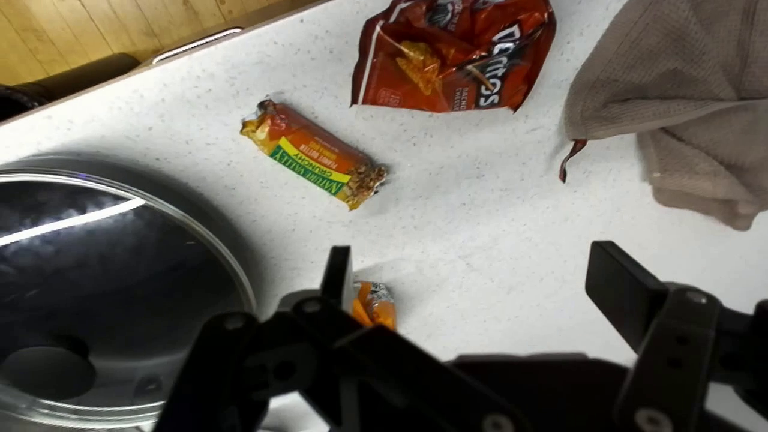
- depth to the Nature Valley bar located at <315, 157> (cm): 35.7
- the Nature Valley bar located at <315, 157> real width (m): 0.043
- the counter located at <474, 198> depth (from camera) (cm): 43.1
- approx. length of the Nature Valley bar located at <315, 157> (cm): 11.7
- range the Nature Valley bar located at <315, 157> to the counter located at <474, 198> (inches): 6.5
